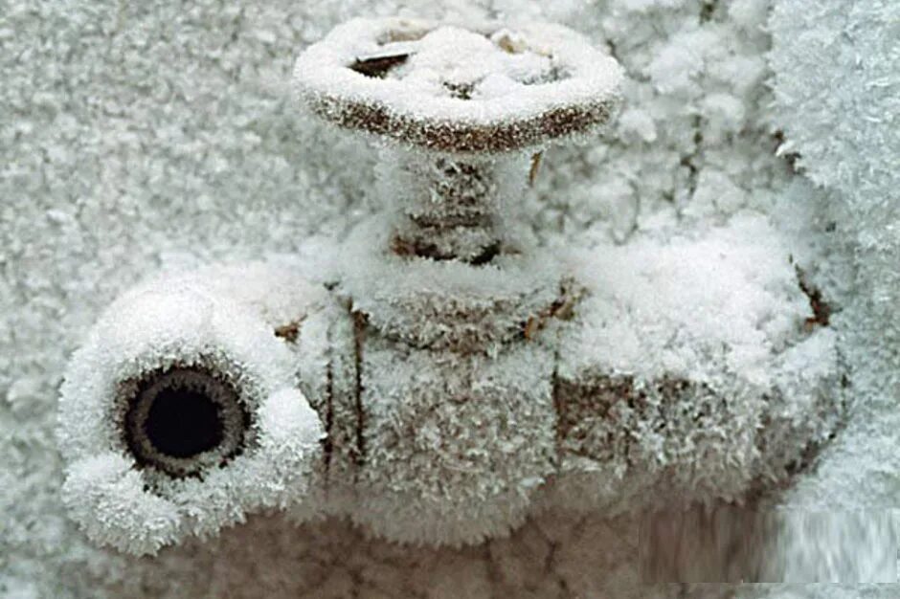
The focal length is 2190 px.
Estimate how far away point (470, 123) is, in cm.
45.9
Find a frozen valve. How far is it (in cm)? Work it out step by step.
Location: (450, 334)
Opposite edges: (65, 397), (795, 277)
Size in the image = sqrt((795 - 65)**2 + (397 - 277)**2) = 740 px
True size ~ 17.1 cm
Distance = focal length * true size / size in the image = 2190 * 17.1 / 740 = 50.6 cm
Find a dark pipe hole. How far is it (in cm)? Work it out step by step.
Location: (183, 420)
Opposite edges: (125, 415), (249, 425)
Size in the image = sqrt((249 - 125)**2 + (425 - 415)**2) = 124 px
True size ~ 2.8 cm
Distance = focal length * true size / size in the image = 2190 * 2.8 / 124 = 49.5 cm
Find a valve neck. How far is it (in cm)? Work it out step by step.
Location: (452, 204)
Opposite edges: (381, 194), (517, 211)
Size in the image = sqrt((517 - 381)**2 + (211 - 194)**2) = 137 px
True size ~ 3.2 cm
Distance = focal length * true size / size in the image = 2190 * 3.2 / 137 = 51.2 cm
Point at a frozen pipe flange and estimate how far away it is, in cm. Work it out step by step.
Location: (188, 410)
Opposite edges: (101, 542), (277, 272)
Size in the image = sqrt((277 - 101)**2 + (542 - 272)**2) = 322 px
True size ~ 7.2 cm
Distance = focal length * true size / size in the image = 2190 * 7.2 / 322 = 49.0 cm
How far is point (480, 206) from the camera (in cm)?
50.5
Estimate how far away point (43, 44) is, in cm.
53.5
